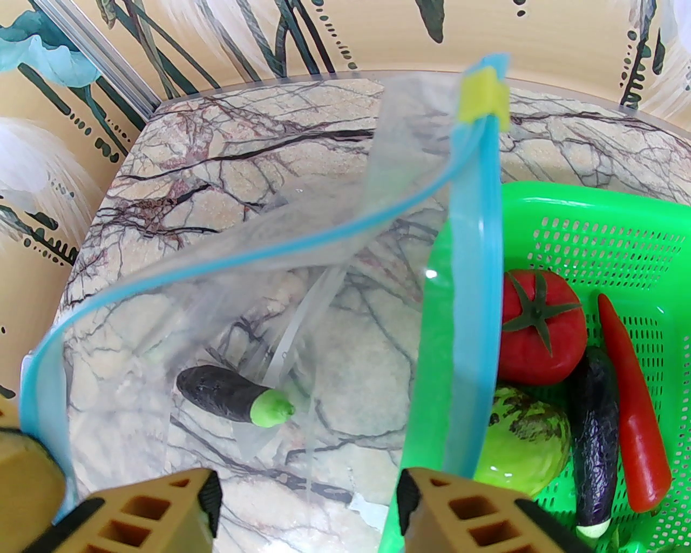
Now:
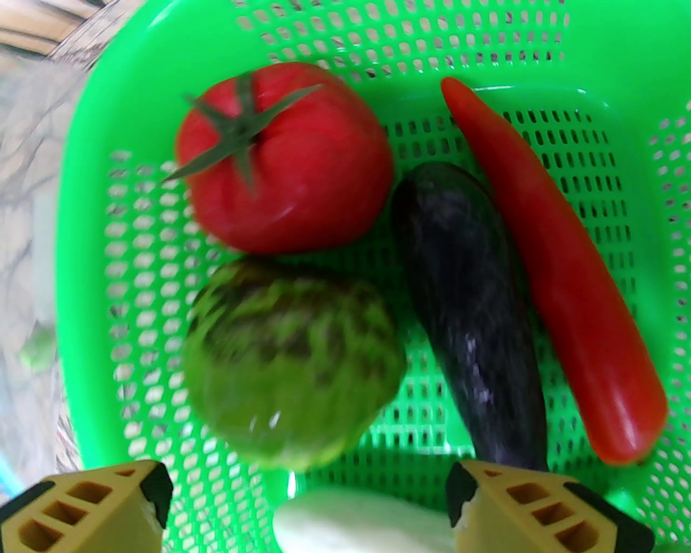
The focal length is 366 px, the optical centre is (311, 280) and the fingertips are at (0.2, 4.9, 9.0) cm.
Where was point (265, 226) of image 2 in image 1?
[544, 370]
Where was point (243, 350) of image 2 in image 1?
[538, 433]
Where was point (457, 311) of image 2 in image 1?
[598, 423]
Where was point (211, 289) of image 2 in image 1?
[503, 398]
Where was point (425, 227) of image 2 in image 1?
[594, 381]
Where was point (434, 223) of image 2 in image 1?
[598, 380]
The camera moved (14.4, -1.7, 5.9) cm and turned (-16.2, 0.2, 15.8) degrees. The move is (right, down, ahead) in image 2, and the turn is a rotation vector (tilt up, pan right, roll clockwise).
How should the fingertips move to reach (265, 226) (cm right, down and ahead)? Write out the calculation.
Same point in image 1: (544, 370)
Lens distortion: too large to triangulate
Depth ≈ 10.8 cm
Right of the camera = (x - centre x) × depth / focal length = (265 - 311) × 10.8 / 366 = -1.4 cm
Down from the camera = (y - centre y) × depth / focal length = (226 - 280) × 10.8 / 366 = -1.6 cm
From the fingertips = (right, down, depth) - fingertips = (-1.4, -1.6, 10.8) - (0.2, 4.9, 9.0) = (-1.6, -6.5, 1.8) cm
If I closed now, would that point be between the fingertips? no
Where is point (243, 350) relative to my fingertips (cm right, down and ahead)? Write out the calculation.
Same point in image 1: (538, 433)
Lens distortion: too large to triangulate
Depth ≈ 9.6 cm
Right of the camera = (x - centre x) × depth / focal length = (243 - 311) × 9.6 / 366 = -1.8 cm
Down from the camera = (y - centre y) × depth / focal length = (350 - 280) × 9.6 / 366 = 1.8 cm
From the fingertips = (right, down, depth) - fingertips = (-1.8, 1.8, 9.6) - (0.2, 4.9, 9.0) = (-2.0, -3.1, 0.6) cm
If I closed now, would that point be between the fingertips? no
